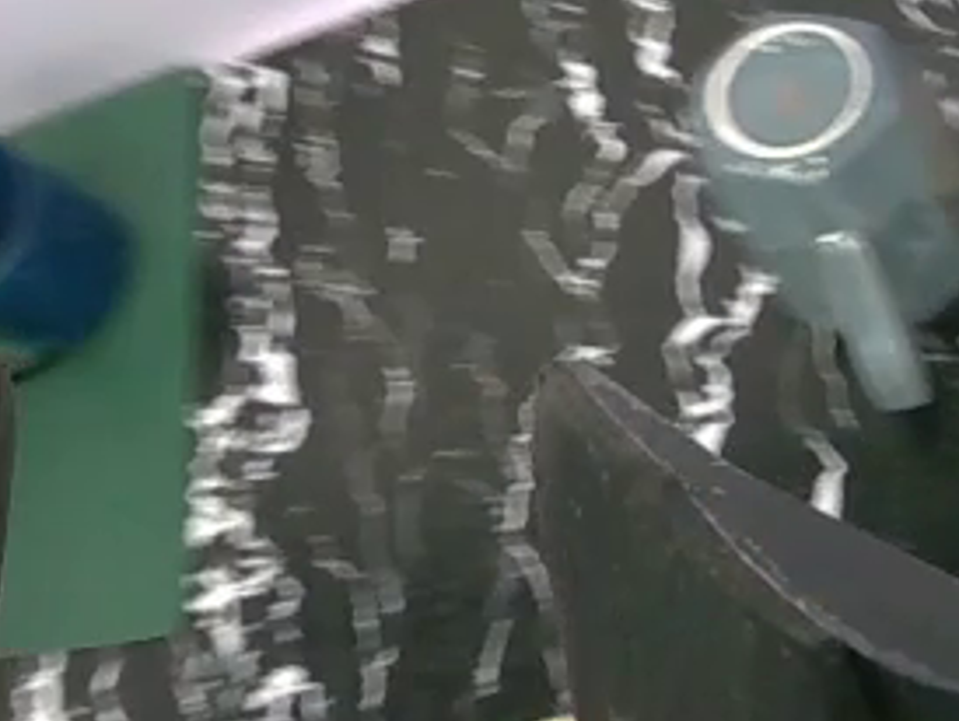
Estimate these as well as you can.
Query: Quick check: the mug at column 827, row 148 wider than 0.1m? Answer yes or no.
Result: no
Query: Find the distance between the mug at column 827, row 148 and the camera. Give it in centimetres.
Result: 40.6
